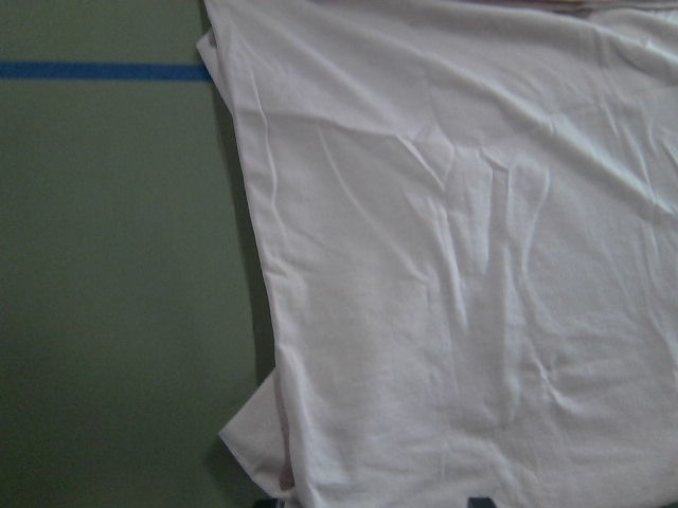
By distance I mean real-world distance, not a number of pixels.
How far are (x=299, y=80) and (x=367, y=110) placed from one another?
0.128 ft

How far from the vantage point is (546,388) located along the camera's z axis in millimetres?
240

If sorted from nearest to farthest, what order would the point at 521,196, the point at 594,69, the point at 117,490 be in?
the point at 117,490
the point at 521,196
the point at 594,69

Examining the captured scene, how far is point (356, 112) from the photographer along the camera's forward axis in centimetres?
26.1

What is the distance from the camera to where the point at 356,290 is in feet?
0.770

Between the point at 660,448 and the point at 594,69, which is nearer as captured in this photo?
the point at 660,448

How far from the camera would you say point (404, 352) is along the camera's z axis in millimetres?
231

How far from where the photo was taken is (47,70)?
0.777 feet

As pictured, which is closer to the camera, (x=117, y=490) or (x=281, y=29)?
(x=117, y=490)

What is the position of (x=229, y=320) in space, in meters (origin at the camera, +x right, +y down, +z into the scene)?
(-0.049, 0.028, 0.221)

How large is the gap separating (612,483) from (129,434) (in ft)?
0.728

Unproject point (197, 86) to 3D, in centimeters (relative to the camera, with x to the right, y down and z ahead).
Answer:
(-7.2, -8.7, 25.0)

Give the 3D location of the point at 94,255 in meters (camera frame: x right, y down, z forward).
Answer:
(-0.108, -0.001, 0.218)

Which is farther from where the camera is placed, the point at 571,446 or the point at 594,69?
the point at 594,69

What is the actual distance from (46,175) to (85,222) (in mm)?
29

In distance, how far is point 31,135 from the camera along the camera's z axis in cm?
22.7

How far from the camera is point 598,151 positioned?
0.286m

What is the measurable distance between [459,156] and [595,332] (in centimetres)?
11.6

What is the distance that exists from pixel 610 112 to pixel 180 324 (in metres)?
0.273

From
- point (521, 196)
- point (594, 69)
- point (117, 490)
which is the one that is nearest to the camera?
point (117, 490)

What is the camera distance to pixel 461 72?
283 mm

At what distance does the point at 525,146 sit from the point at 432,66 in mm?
70

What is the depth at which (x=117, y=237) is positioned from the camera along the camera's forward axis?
0.727 ft
